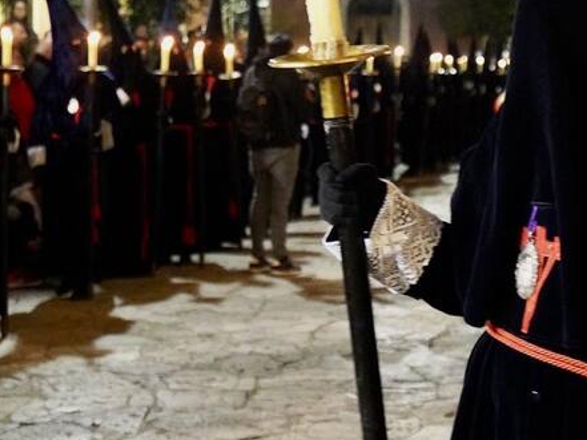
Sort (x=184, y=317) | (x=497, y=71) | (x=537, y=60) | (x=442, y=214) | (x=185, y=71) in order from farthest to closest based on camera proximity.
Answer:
(x=497, y=71) > (x=442, y=214) > (x=185, y=71) > (x=184, y=317) > (x=537, y=60)

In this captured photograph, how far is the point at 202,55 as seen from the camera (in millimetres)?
12841

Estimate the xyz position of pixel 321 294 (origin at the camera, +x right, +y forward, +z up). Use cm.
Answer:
(23, 1109, -61)

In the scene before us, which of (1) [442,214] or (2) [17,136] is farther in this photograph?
(1) [442,214]

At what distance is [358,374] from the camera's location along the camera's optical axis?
10.1 ft

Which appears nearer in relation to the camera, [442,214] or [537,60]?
[537,60]

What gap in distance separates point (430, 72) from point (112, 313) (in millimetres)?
15093

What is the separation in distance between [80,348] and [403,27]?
3289 centimetres

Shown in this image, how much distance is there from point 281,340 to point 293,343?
0.12m

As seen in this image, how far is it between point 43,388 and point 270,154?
4.49 meters

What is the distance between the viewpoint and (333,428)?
275 inches

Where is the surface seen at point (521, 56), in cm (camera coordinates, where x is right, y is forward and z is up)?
(46, 266, 33)

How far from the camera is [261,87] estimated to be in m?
11.8

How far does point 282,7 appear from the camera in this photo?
39699mm

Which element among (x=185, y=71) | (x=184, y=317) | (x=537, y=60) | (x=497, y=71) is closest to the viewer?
(x=537, y=60)

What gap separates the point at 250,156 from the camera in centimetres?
1202

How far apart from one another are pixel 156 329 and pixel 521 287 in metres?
7.05

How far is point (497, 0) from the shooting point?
3735cm

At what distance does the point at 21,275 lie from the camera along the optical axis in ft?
38.0

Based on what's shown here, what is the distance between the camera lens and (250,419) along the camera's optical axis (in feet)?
23.6

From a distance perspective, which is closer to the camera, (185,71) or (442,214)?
(185,71)

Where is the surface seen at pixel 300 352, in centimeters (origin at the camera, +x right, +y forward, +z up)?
(5, 888, -87)

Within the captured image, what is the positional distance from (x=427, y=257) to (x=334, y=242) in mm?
410
